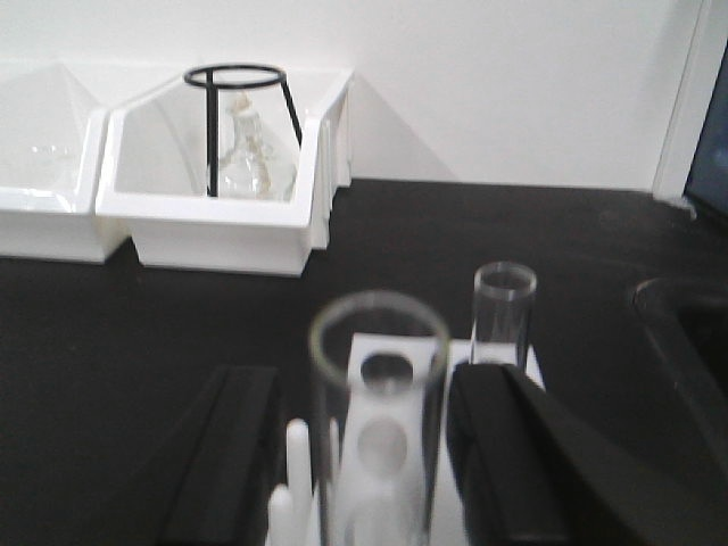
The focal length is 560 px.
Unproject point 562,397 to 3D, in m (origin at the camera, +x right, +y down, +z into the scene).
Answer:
(0.113, 0.081, 0.322)

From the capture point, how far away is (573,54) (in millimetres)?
533

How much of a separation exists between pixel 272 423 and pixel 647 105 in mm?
558

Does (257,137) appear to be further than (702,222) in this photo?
No

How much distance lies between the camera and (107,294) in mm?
409

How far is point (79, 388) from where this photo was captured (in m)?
0.324

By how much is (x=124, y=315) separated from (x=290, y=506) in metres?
0.250

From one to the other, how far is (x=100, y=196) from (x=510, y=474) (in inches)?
15.17

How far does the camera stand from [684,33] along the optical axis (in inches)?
20.21

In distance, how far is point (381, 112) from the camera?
1.901 feet

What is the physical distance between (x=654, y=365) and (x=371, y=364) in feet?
0.956

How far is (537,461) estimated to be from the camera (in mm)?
89

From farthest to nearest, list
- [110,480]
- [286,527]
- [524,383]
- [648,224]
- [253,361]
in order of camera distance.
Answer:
[648,224]
[253,361]
[110,480]
[286,527]
[524,383]

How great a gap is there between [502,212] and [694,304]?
18.5 cm

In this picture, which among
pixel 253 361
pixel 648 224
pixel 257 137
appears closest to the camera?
pixel 253 361

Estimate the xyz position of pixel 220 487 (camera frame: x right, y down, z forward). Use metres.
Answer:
(-0.020, 0.033, 0.081)

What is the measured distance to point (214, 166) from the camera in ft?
1.446

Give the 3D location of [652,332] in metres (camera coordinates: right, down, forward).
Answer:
(0.189, 0.050, 0.372)

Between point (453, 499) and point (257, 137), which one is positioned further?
point (257, 137)

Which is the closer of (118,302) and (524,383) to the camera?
(524,383)

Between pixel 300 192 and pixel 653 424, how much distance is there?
0.253 m

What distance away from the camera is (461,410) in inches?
4.07

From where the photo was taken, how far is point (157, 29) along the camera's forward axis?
1.857 ft
